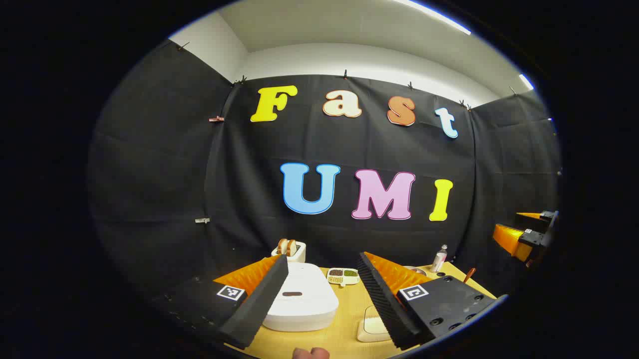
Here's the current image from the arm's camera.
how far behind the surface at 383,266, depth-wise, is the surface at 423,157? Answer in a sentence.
My estimate is 670 mm.
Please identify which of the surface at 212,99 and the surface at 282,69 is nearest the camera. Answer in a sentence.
The surface at 212,99 is closer to the camera.
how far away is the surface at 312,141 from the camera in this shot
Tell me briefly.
863 mm or so.
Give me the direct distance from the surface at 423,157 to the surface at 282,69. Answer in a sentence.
It's about 1199 mm.
